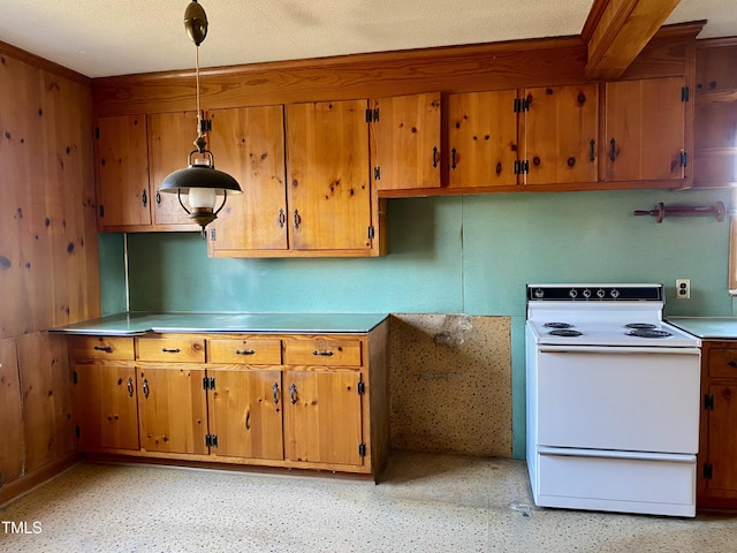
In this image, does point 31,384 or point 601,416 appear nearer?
point 601,416

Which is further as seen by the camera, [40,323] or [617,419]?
[40,323]

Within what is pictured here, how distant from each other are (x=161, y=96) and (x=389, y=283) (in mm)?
1888

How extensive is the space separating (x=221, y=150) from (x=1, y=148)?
114cm

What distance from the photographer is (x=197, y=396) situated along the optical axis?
9.59 ft

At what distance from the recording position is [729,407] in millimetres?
2408

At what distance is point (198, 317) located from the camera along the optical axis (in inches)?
130

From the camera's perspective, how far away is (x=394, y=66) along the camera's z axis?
290 cm

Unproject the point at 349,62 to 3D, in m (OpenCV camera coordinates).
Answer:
(-0.11, -1.25, 2.93)

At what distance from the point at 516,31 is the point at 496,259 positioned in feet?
4.16

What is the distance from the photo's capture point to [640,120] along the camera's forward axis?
2.65 metres

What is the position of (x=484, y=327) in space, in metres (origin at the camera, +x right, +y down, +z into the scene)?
(0.72, 0.32, 3.13)

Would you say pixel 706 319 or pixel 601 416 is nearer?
pixel 601 416

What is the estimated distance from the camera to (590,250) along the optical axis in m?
2.99

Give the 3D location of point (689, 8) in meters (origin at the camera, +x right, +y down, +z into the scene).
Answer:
(1.51, -1.26, 2.36)

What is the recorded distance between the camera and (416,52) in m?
2.85

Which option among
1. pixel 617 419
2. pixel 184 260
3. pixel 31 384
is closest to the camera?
pixel 617 419

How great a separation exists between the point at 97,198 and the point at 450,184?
91.7 inches

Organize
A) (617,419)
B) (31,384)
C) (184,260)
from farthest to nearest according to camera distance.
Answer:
(184,260), (31,384), (617,419)

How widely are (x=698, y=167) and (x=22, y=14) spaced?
11.6 ft

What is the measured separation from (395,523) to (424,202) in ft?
6.02

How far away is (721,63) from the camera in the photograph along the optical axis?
9.04 feet

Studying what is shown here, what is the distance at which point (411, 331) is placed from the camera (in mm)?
3229
